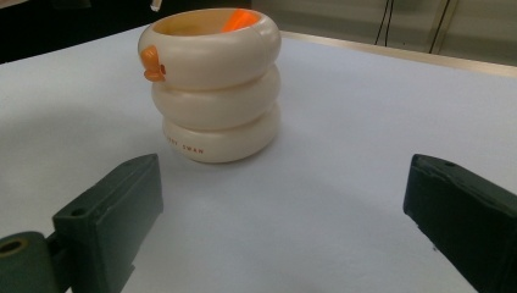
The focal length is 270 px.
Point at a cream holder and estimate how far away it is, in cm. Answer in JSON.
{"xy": [212, 73], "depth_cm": 16.3}
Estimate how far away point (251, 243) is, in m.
0.158
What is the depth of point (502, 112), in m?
0.248
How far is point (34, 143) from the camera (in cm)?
25.2
